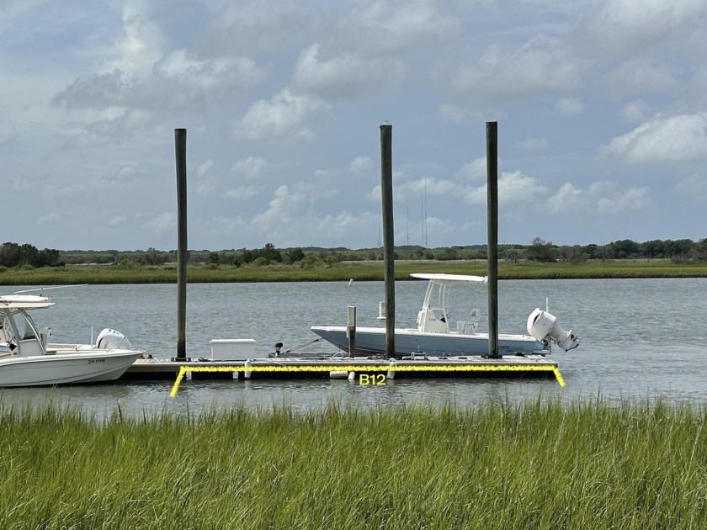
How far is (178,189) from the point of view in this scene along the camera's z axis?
24.2 metres

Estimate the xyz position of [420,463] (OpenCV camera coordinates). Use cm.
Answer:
(67, 199, 955)

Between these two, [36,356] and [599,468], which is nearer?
[599,468]

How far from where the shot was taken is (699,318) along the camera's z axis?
47.8 m

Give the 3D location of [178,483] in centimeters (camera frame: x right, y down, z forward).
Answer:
(-165, 206, 902)

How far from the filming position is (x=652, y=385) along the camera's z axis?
2450 cm

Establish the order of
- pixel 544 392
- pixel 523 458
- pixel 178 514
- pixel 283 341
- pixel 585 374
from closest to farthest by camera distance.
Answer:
pixel 178 514
pixel 523 458
pixel 544 392
pixel 585 374
pixel 283 341

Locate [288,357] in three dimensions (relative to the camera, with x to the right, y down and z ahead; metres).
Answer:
(-1.70, 2.41, 24.92)

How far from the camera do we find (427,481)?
902 centimetres

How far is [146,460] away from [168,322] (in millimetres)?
37295

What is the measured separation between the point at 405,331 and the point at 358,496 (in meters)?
16.7

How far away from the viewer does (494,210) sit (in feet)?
77.6

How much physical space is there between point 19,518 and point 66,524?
0.38 meters

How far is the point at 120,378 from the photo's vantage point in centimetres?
2417

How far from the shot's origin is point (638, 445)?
10508mm

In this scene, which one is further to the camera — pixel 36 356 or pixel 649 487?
pixel 36 356

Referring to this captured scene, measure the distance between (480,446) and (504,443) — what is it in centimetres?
32

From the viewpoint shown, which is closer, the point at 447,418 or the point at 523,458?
the point at 523,458

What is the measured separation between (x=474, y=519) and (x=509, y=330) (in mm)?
33305

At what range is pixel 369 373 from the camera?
23.2 meters

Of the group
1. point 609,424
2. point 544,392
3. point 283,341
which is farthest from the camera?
point 283,341

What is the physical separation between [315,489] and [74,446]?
343cm

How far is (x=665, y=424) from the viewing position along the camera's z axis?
1189 centimetres
